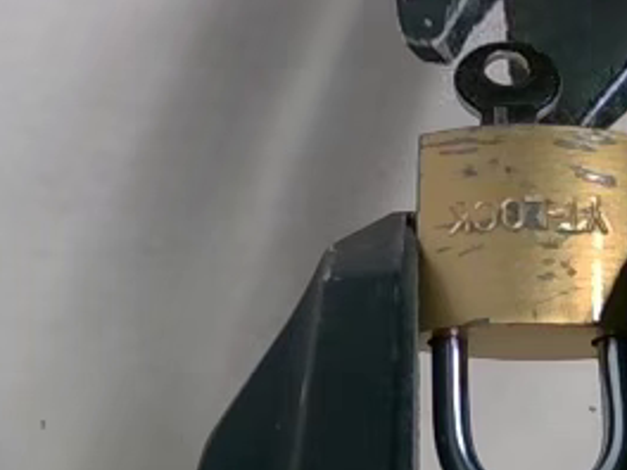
Prompt: Relative to the camera, is point 416,309 nearer than point 193,312? Return a boolean.
Response: True

Prompt: How far are point 397,96 and point 138,214 from each other in millimeters? Number only.
Response: 68

Prompt: From this vantage point, how far off is point 129,8 in millimeters? Number only.
Response: 216

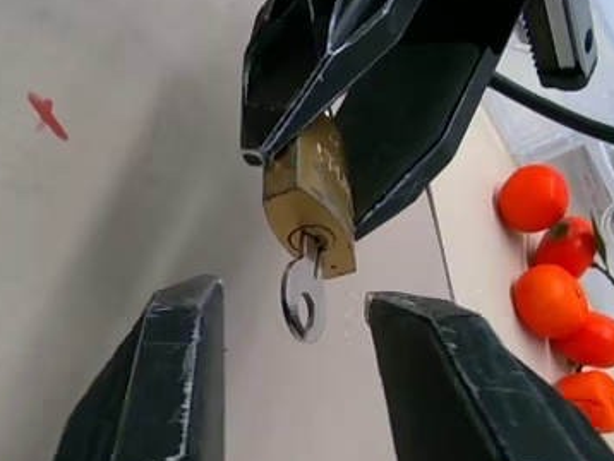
Prompt: Relative to the camera, is point 62,125 nearer than point 313,285? Return a boolean.
Response: False

Prompt: How far are point 499,261 and point 62,125 from each other in millimeters? Number only.
Response: 290

Prompt: From this vantage point, how far off is point 499,261 in millimeters? Number only.
Response: 412

